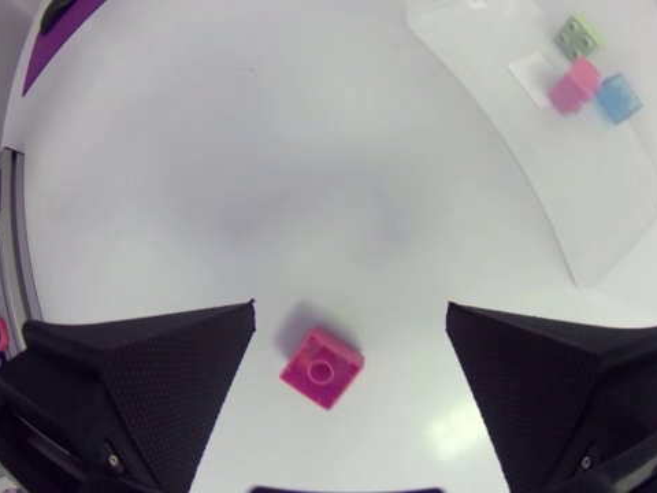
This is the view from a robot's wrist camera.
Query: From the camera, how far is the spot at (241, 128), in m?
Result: 0.191 m
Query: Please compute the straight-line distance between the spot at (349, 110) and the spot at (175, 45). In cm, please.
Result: 18.1 cm
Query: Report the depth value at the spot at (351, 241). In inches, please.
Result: 6.8 in
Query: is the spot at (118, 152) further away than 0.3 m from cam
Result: no
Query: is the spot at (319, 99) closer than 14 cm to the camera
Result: no
